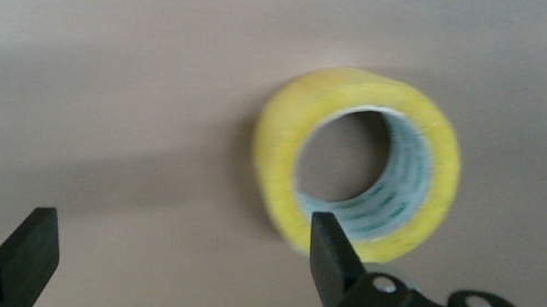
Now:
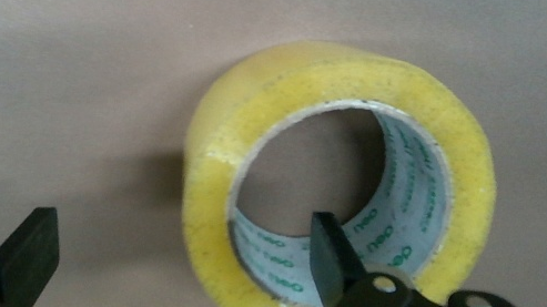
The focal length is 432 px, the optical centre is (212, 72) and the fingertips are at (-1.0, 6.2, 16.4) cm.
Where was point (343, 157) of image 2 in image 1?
[361, 143]
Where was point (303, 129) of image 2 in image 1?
[336, 124]
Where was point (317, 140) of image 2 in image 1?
[344, 132]
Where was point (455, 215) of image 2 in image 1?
[434, 180]
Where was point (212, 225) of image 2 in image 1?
[280, 197]
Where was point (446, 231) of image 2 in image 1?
[429, 190]
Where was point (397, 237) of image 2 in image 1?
[397, 198]
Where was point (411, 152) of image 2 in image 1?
[406, 141]
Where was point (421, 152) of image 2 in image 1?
[412, 140]
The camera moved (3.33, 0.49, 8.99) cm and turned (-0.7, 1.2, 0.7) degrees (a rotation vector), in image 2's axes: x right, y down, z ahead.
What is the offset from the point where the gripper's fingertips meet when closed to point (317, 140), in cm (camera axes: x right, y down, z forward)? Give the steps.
Match in image 1: (344, 132)
Lens distortion: small
With the camera's turn undone = (344, 132) rotated by (0.7, -1.2, -0.7) degrees = (335, 125)
Disparity in x = 335 - 317 = 18 px
Pixels from centre = 335 - 212 = 123 px
Depth = (focal length * move right - pixels from centre * move ahead) / disparity = (432 * 3.33 - 123 * 8.99) / 18 = (1438.56 - 1105.77) / 18 = 332.79 / 18 = 18.5 cm
Right of the camera = (x - centre x) * depth / focal length = (317 - 212) * 18.5 / 432 = 4.5 cm
Down from the camera = (y - centre y) * depth / focal length = (140 - 72) * 18.5 / 432 = 2.9 cm
Offset = (right, down, depth) - fingertips = (4.5, 2.9, 18.5) - (-1.0, 6.2, 16.4) = (5.5, -3.3, 2.1) cm
Between the fingers? no
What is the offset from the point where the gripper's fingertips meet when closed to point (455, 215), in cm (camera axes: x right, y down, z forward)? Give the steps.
Match in image 1: (434, 180)
Lens distortion: small
With the camera's turn undone = (434, 180) rotated by (0.7, -1.2, -0.7) degrees = (423, 171)
Disparity in y = 171 - 215 = -44 px
Pixels from centre = 171 - 72 = 99 px
Depth = (focal length * move down - pixels from centre * move ahead) / disparity = (432 * 0.49 - 99 * 8.99) / (-44) = (211.68 - 890.01) / (-44) = -678.33 / (-44) = 15.4 cm
Right of the camera ≈ 8.8 cm
Down from the camera ≈ 5.2 cm
Offset = (right, down, depth) - fingertips = (8.8, 5.2, 15.4) - (-1.0, 6.2, 16.4) = (9.8, -1.0, -1.0) cm
Between the fingers? no
